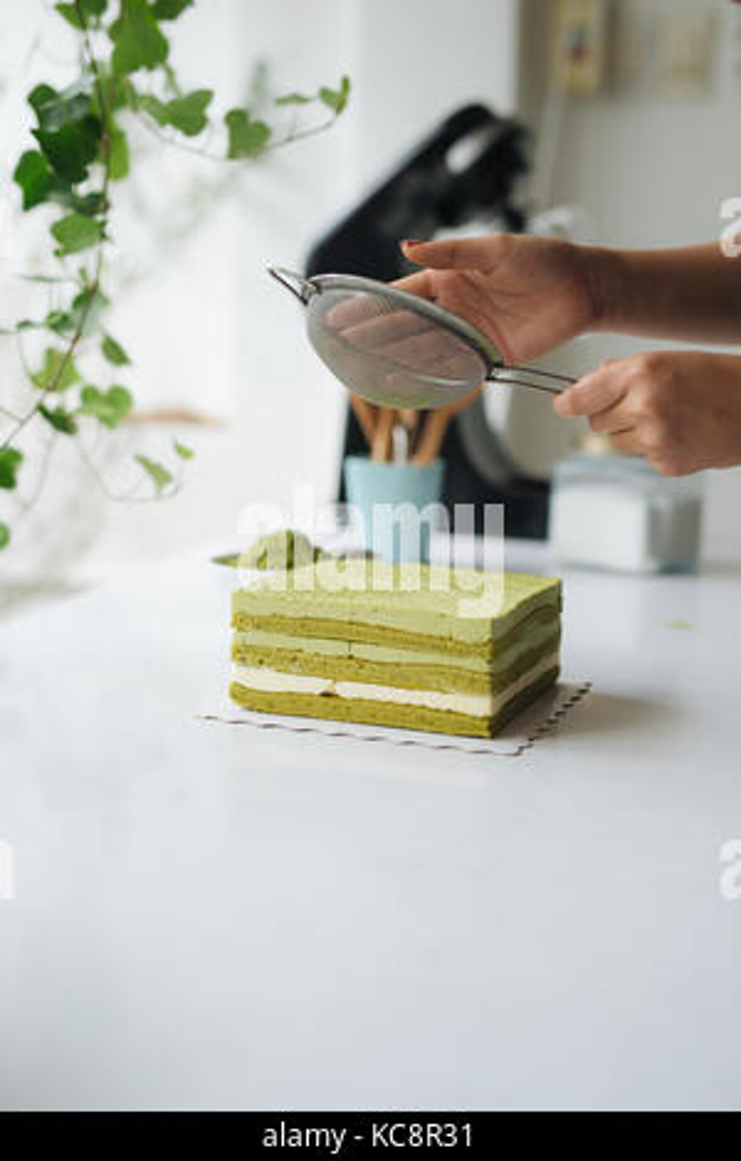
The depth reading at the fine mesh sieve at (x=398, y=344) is 1.083 m.
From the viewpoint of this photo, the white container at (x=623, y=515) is 1.495 m away.
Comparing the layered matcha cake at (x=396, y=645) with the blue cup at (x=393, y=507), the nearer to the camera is the layered matcha cake.
